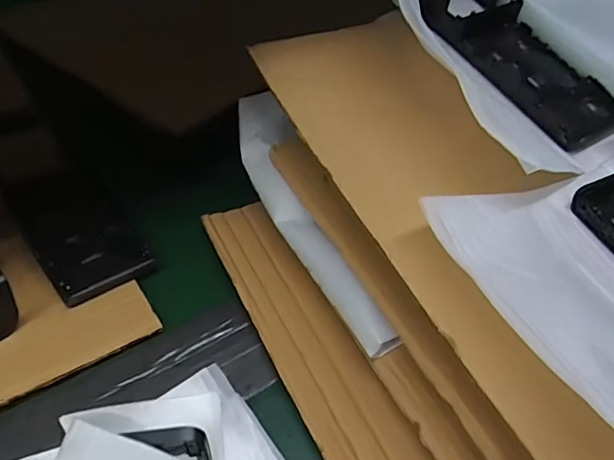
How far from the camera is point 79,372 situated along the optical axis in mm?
382

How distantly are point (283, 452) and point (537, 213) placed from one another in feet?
0.777

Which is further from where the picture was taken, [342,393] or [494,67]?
[494,67]

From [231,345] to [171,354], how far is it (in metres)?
0.045

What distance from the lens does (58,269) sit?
17.24 inches

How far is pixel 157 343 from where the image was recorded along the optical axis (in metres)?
0.403

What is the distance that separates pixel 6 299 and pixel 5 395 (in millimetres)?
67

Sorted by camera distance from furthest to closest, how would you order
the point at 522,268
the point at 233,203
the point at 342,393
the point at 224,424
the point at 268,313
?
the point at 233,203
the point at 268,313
the point at 342,393
the point at 224,424
the point at 522,268

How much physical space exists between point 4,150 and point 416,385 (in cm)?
43.3

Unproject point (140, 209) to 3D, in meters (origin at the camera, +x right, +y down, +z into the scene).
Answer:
(-0.153, -0.018, 0.495)

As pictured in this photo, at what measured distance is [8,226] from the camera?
1.519ft

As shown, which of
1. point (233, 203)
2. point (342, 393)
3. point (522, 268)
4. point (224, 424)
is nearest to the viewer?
point (522, 268)

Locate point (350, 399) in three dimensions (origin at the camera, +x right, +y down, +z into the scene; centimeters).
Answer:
(3.2, 12.4, 36.7)

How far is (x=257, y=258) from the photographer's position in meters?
0.451

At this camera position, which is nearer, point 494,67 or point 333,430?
point 333,430

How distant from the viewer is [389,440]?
0.346 meters

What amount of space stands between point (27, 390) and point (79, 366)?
3.5 centimetres

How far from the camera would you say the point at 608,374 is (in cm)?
23.0

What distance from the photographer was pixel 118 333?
40.5cm

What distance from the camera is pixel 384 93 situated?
405 mm

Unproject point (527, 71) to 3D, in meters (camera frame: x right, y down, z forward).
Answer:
(0.185, -0.132, 0.425)

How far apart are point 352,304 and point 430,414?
0.092 m

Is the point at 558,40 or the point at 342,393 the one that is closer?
the point at 342,393
